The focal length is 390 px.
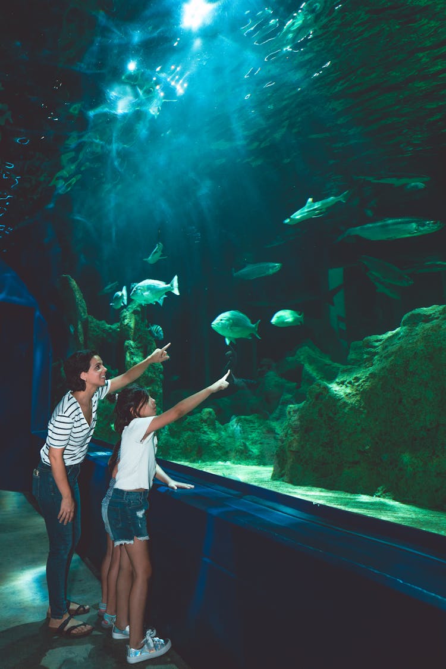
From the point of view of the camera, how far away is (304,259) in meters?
14.1

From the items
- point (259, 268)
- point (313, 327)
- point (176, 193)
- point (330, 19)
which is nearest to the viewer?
point (330, 19)

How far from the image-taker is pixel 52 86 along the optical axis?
528 centimetres

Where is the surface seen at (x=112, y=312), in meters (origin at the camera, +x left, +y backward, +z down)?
(3.89, -13.62, -0.77)

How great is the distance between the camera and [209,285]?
15055 mm

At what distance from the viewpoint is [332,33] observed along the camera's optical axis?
593 centimetres

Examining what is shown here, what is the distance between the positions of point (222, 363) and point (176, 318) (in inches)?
97.3

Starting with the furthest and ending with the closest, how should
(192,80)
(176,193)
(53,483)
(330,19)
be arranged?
(176,193), (192,80), (330,19), (53,483)

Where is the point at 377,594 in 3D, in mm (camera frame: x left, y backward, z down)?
(-500, -1250, 843)

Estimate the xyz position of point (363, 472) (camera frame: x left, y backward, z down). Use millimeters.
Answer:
(-1614, -4430, 1580)

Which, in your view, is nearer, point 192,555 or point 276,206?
point 192,555

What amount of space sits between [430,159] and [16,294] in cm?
1031

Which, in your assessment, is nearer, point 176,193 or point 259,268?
point 259,268

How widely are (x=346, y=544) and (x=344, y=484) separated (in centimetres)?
312

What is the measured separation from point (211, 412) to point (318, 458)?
366 centimetres

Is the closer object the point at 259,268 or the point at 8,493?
the point at 8,493

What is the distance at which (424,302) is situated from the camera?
40.9 feet

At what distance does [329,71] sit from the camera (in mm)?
6793

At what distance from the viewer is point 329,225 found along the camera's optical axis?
13172 millimetres

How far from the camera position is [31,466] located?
22.2 feet

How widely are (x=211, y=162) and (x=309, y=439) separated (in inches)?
300

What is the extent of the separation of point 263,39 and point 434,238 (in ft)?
29.4

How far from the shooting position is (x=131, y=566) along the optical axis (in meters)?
2.35
